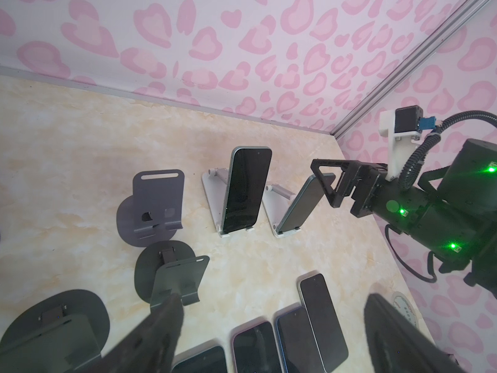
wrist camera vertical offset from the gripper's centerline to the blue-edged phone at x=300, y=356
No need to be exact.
Down by 31 cm

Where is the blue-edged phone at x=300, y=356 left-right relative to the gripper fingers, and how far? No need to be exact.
Right by 4 cm

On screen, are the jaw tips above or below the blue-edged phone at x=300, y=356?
Above

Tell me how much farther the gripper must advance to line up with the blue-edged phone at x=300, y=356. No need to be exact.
Approx. 13 cm

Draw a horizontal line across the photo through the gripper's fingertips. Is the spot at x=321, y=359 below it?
Yes

